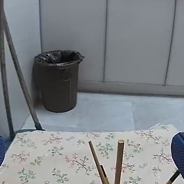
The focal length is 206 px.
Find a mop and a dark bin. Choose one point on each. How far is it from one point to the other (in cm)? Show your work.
Mop: pixel (1, 47), depth: about 62.3 cm
Dark bin: pixel (57, 80), depth: about 107.8 cm
Difference across the image: about 16.4 cm
Depth difference = 107.8 - 62.3 = 45.5 cm
Straight-line distance = sqrt(difference across the image^2 + depth difference^2) = sqrt(16.4^2 + 45.5^2) = 48.4 cm
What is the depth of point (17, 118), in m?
0.97
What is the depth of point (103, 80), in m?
1.33
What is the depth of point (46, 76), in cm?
107.9
